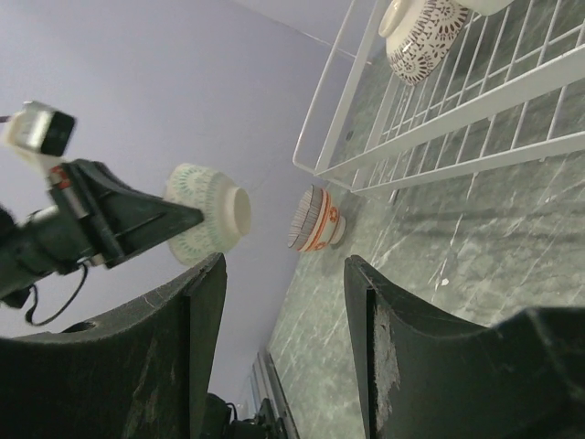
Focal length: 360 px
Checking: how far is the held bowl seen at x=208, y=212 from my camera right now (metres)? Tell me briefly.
That's 0.351 meters.
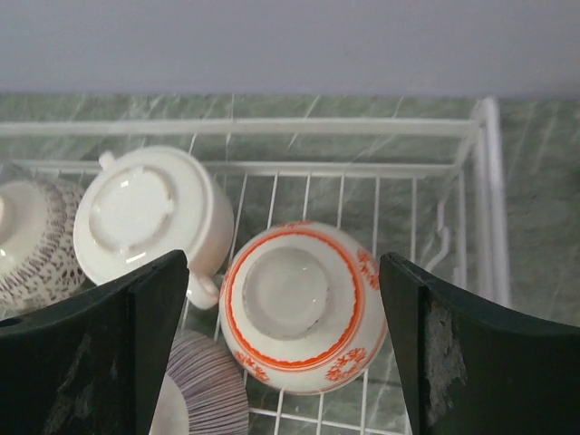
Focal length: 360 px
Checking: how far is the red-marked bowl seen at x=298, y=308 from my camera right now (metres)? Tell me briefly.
That's 0.186 meters.
